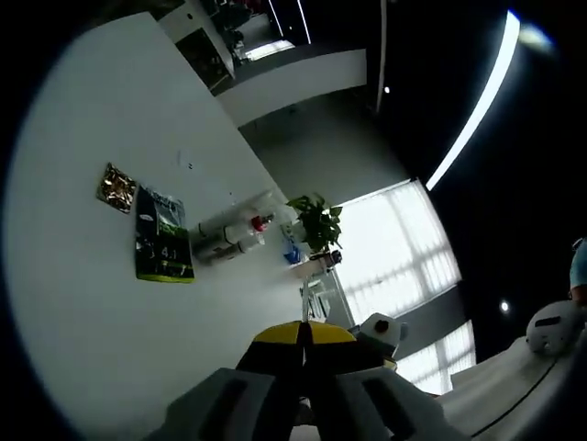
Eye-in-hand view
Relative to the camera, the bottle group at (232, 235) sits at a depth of 0.3 m.
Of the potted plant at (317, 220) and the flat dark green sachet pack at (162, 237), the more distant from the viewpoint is the potted plant.
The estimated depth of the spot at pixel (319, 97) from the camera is 3.1 m.
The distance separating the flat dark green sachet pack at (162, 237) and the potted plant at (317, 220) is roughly 0.9 m.
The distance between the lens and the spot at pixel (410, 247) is 2.4 m.
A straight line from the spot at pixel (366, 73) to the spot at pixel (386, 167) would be 1.5 m long.
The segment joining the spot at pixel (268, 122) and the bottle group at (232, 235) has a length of 3.5 m.
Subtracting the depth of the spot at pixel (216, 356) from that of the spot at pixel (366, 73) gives 1.8 m.
